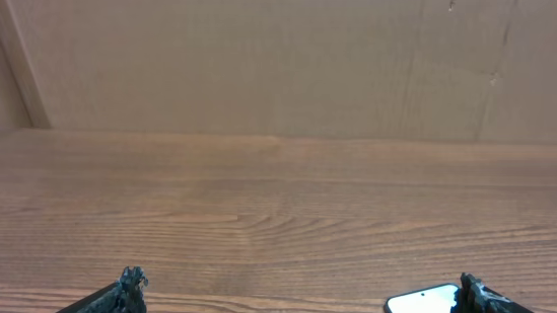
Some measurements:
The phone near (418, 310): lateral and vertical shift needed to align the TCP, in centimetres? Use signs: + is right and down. +10.0, +15.3
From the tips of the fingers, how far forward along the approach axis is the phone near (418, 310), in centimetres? 13.4
